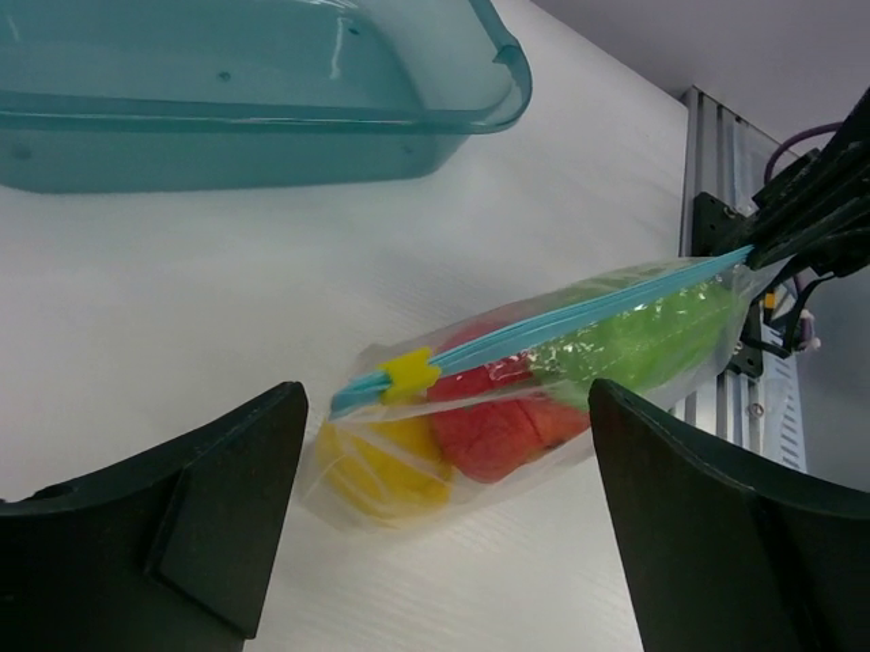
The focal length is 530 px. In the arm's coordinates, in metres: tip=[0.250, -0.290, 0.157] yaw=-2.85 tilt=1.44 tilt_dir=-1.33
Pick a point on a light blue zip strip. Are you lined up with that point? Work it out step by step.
Light blue zip strip: pixel (570, 314)
Where the gripper would land, going straight down: (344, 506)
Offset right in the picture ≈ 0.032 m
Offset up in the picture ≈ 0.024 m
Picture right, in the arm's axes = (cos(yaw), sin(yaw)) = (cos(-2.85), sin(-2.85)) = (-0.958, -0.287)
Picture up, in the arm's axes = (-sin(yaw), cos(yaw)) = (0.287, -0.958)
Move = offset right * picture right + offset up * picture up = 0.032 * (-0.958, -0.287) + 0.024 * (0.287, -0.958) = (-0.024, -0.032) m
New position = tip + move = (0.250, -0.290) + (-0.024, -0.032) = (0.226, -0.322) m
Distance to move = sqrt((-0.024)^2 + (-0.032)^2) = 0.040 m
Lined up (within 0.02 m)? 0.040 >= 0.02, so no
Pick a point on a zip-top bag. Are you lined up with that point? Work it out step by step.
Zip-top bag: pixel (544, 359)
Where the gripper would land, going straight down: (344, 506)
Offset right in the picture ≈ 0.031 m
Offset up in the picture ≈ 0.016 m
Picture right, in the arm's axes = (cos(yaw), sin(yaw)) = (cos(-2.85), sin(-2.85)) = (-0.958, -0.287)
Picture up, in the arm's axes = (-sin(yaw), cos(yaw)) = (0.287, -0.958)
Move = offset right * picture right + offset up * picture up = 0.031 * (-0.958, -0.287) + 0.016 * (0.287, -0.958) = (-0.025, -0.024) m
New position = tip + move = (0.250, -0.290) + (-0.025, -0.024) = (0.225, -0.314) m
Distance to move = sqrt((-0.025)^2 + (-0.024)^2) = 0.035 m
Lined up (within 0.02 m)? 0.035 >= 0.02, so no
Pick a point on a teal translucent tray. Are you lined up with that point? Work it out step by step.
Teal translucent tray: pixel (272, 148)
Where the gripper would land, going straight down: (344, 506)
Offset right in the picture ≈ -0.069 m
Offset up in the picture ≈ 0.167 m
Picture right, in the arm's axes = (cos(yaw), sin(yaw)) = (cos(-2.85), sin(-2.85)) = (-0.958, -0.287)
Picture up, in the arm's axes = (-sin(yaw), cos(yaw)) = (0.287, -0.958)
Move = offset right * picture right + offset up * picture up = -0.069 * (-0.958, -0.287) + 0.167 * (0.287, -0.958) = (0.114, -0.140) m
New position = tip + move = (0.250, -0.290) + (0.114, -0.140) = (0.364, -0.430) m
Distance to move = sqrt(0.114^2 + (-0.140)^2) = 0.181 m
Lined up (within 0.02 m)? 0.181 >= 0.02, so no
